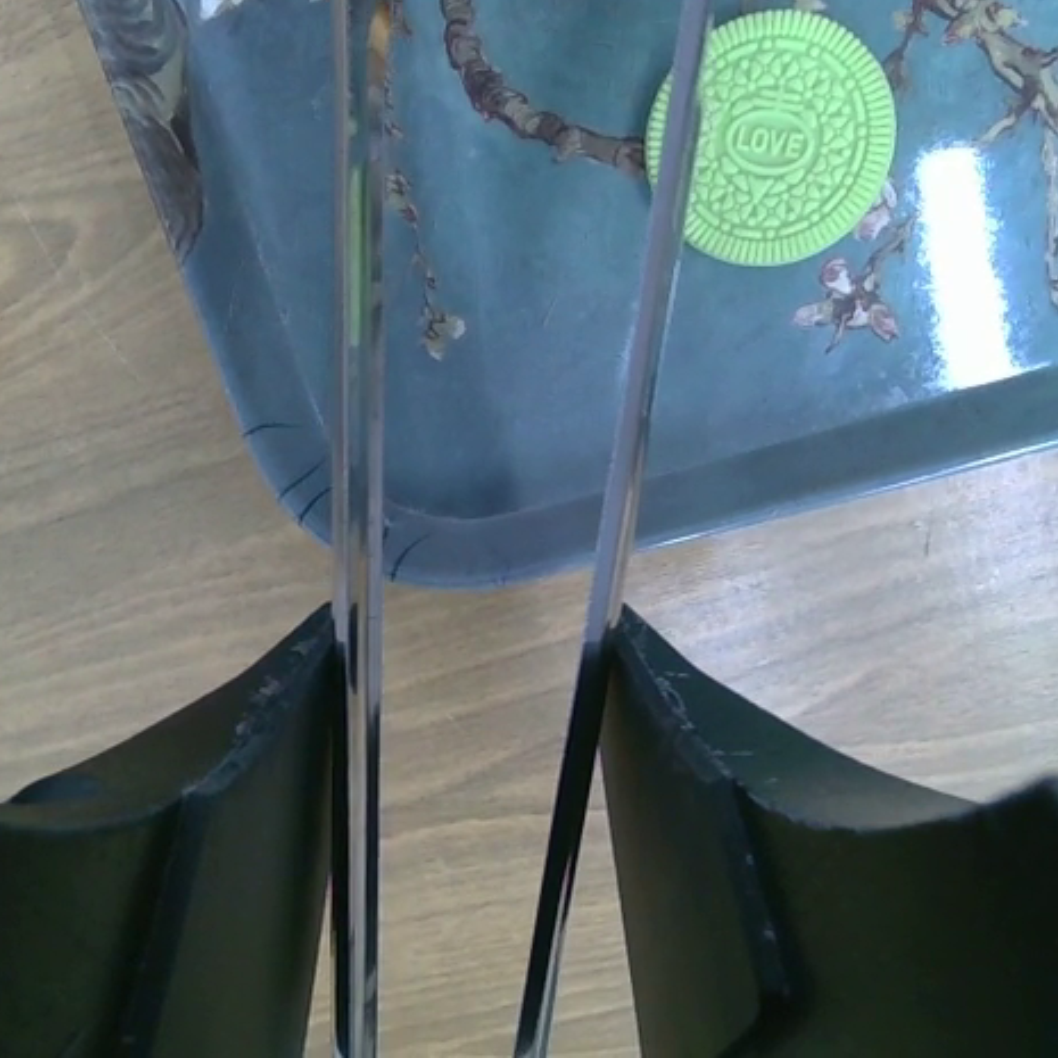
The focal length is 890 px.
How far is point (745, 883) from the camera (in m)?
0.063
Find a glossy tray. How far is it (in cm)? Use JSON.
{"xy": [1009, 308], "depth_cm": 17.3}
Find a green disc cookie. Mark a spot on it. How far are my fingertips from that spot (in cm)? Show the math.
Where the fingertips would meet: at (472, 624), depth ≈ 14.9 cm
Green disc cookie: at (797, 130), depth ≈ 16.3 cm
Forward = object depth - fingertip depth = 16.3 - 14.9 = 1.4 cm
Right of the fingertips ≈ 6.0 cm
Down from the fingertips ≈ -8.9 cm
Straight-line distance = √(forward² + right² + down²) = √(1.4² + 6.0² + (-8.9)²) = 10.8 cm
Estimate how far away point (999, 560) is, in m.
0.191
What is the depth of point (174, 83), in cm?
18.2
